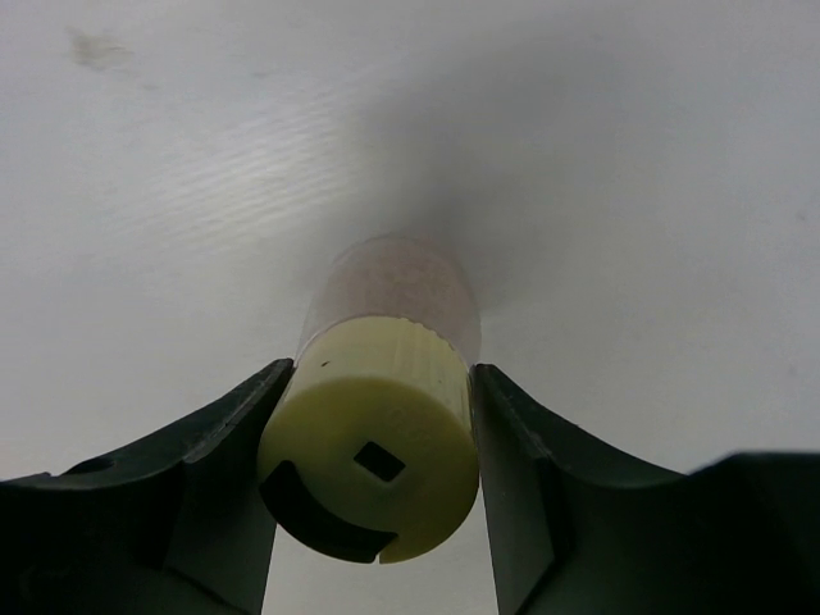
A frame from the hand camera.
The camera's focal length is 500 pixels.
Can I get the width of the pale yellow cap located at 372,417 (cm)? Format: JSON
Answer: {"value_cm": 4.6}
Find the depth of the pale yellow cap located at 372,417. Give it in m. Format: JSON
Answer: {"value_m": 0.099}
